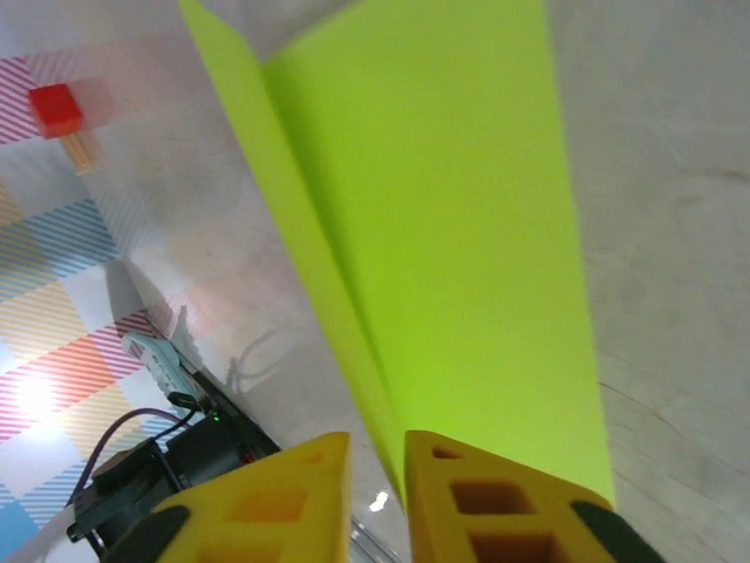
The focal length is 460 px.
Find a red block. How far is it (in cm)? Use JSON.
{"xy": [55, 110], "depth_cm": 38.1}
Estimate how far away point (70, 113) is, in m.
0.388
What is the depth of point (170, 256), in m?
0.368
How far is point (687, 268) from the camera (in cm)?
7.7
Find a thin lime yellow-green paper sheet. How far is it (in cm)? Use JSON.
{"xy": [400, 135], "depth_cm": 11.5}
